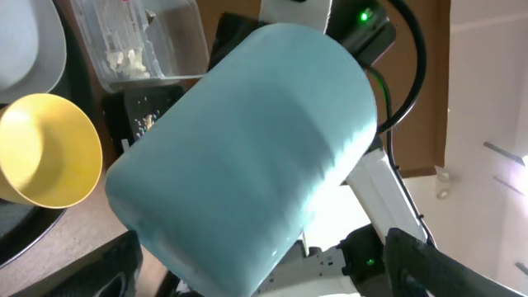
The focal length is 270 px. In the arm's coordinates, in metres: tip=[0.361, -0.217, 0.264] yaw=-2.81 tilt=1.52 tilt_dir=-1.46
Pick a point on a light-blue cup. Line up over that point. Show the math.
Light-blue cup: pixel (223, 180)
Spot straight below the gripper: (261, 243)
Error right in the picture ≈ -0.024 m
Error up in the picture ≈ 0.010 m
Picture right, in the arm's axes = (cos(yaw), sin(yaw)) = (cos(-2.81), sin(-2.81)) = (-0.946, -0.326)
Picture up, in the arm's axes = (-sin(yaw), cos(yaw)) = (0.326, -0.946)
Move = error right × picture right + error up × picture up = -0.024 × (-0.946, -0.326) + 0.010 × (0.326, -0.946) = (0.026, -0.002) m
New position = tip + move = (0.361, -0.217) + (0.026, -0.002) = (0.387, -0.219) m
Distance to move = √(0.026² + (-0.002)²) = 0.026 m
Already lined up (within 0.02 m)? 0.026 ≥ 0.02, so no
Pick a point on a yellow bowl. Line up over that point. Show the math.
Yellow bowl: pixel (50, 143)
Spot straight below the gripper: (261, 243)
Error right in the picture ≈ 0.048 m (as if seen from straight overhead; perspective puts the point's pixel left of the landing spot)
Error up in the picture ≈ 0.196 m
Picture right, in the arm's axes = (cos(yaw), sin(yaw)) = (cos(-2.81), sin(-2.81)) = (-0.946, -0.326)
Picture up, in the arm's axes = (-sin(yaw), cos(yaw)) = (0.326, -0.946)
Move = error right × picture right + error up × picture up = 0.048 × (-0.946, -0.326) + 0.196 × (0.326, -0.946) = (0.018, -0.201) m
New position = tip + move = (0.361, -0.217) + (0.018, -0.201) = (0.379, -0.418) m
Distance to move = √(0.018² + (-0.201)²) = 0.202 m
Already lined up (within 0.02 m)? 0.202 ≥ 0.02, so no
